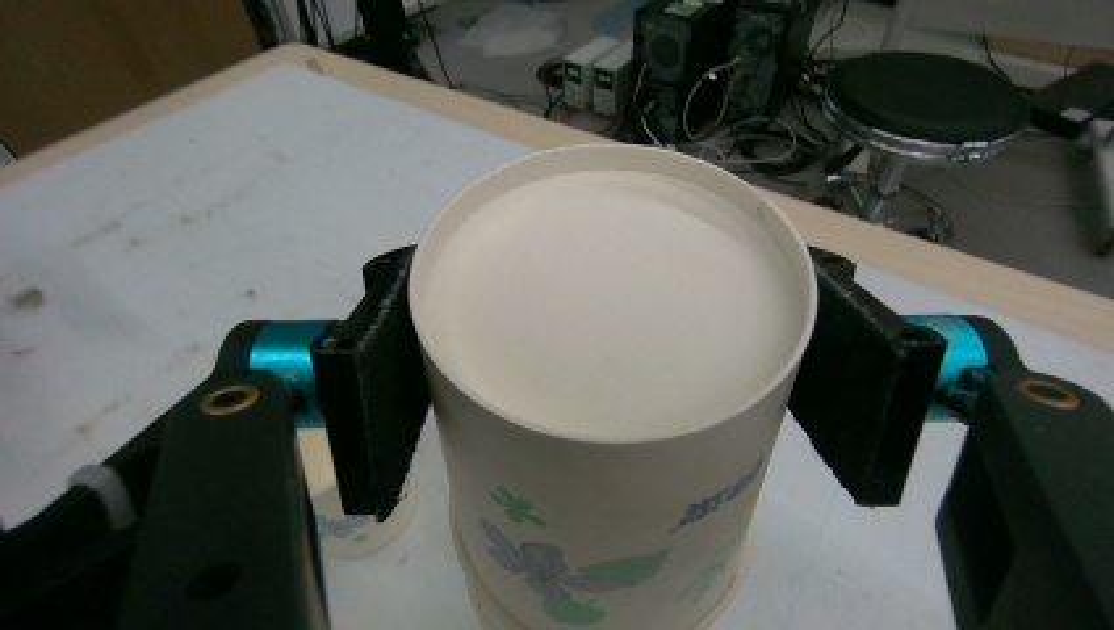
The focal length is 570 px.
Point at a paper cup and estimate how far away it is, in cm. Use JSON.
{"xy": [613, 282], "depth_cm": 9.3}
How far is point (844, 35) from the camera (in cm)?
209.5
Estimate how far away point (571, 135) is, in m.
0.528
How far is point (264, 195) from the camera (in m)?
0.464
